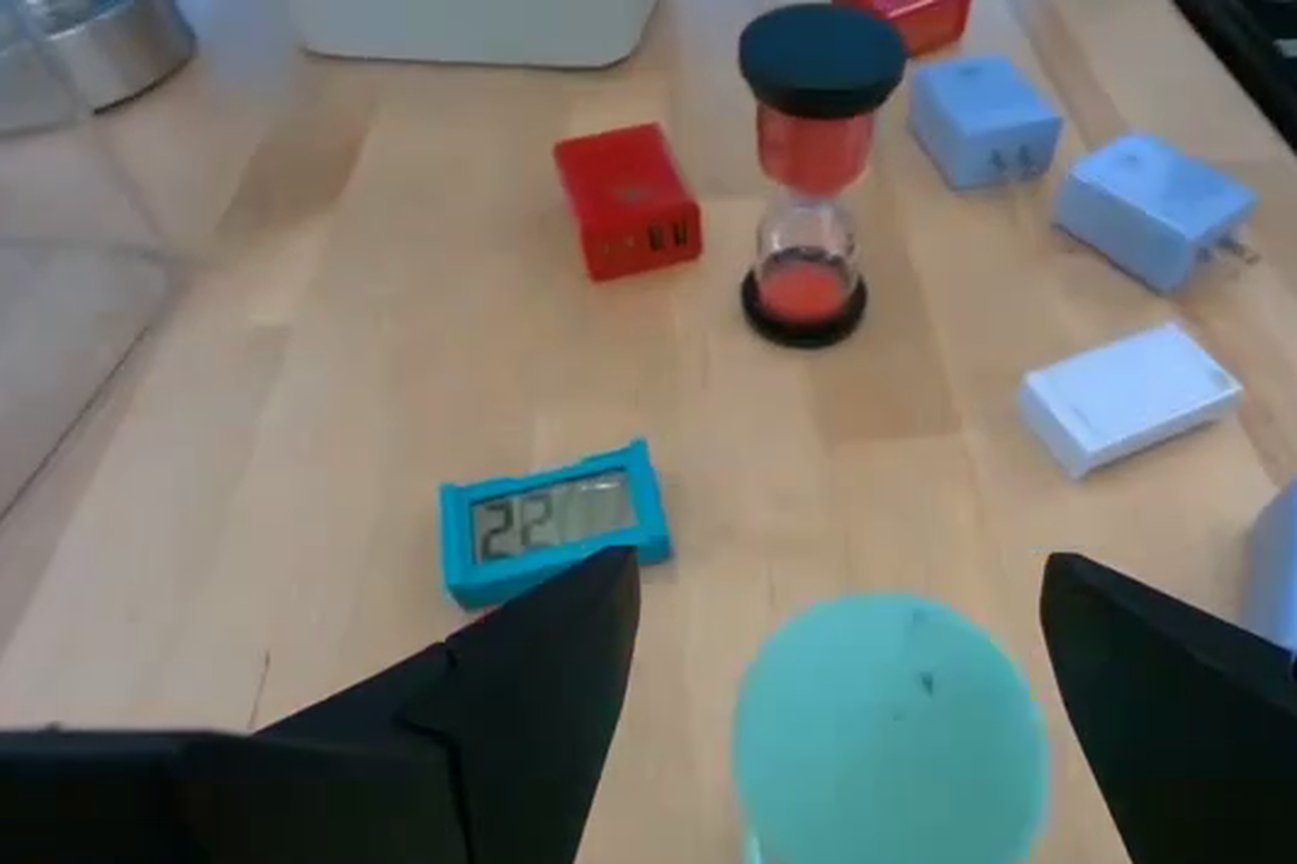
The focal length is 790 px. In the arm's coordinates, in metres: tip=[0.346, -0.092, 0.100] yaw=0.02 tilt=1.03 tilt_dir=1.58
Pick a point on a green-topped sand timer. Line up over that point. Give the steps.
Green-topped sand timer: pixel (886, 707)
Going straight down, the gripper lands at: (830, 619)
Error right in the picture ~ 0.007 m
Error up in the picture ~ -0.013 m
Picture right, in the arm's axes = (cos(yaw), sin(yaw)) = (cos(0.02), sin(0.02)) = (1.000, 0.020)
Picture up, in the arm's axes = (-sin(yaw), cos(yaw)) = (-0.020, 1.000)
Move = error right * picture right + error up * picture up = 0.007 * (1.000, 0.020) + (-0.013) * (-0.020, 1.000) = (0.007, -0.013) m
Target = tip + move = (0.346, -0.092) + (0.007, -0.013) = (0.353, -0.105) m
Distance to move = sqrt(0.007**2 + (-0.013)**2) = 0.015 m
Already lined up (within 0.02 m)? 0.015 < 0.02, so yes
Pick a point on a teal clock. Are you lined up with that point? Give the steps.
Teal clock: pixel (556, 522)
Going straight down, the gripper lands at: (830, 619)
Error right in the picture ~ -0.070 m
Error up in the picture ~ 0.071 m
Picture right, in the arm's axes = (cos(yaw), sin(yaw)) = (cos(0.02), sin(0.02)) = (1.000, 0.020)
Picture up, in the arm's axes = (-sin(yaw), cos(yaw)) = (-0.020, 1.000)
Move = error right * picture right + error up * picture up = -0.070 * (1.000, 0.020) + 0.071 * (-0.020, 1.000) = (-0.071, 0.070) m
Target = tip + move = (0.346, -0.092) + (-0.071, 0.070) = (0.275, -0.022) m
Distance to move = sqrt((-0.071)**2 + 0.070**2) = 0.100 m
Lined up (within 0.02 m)? 0.100 >= 0.02, so no
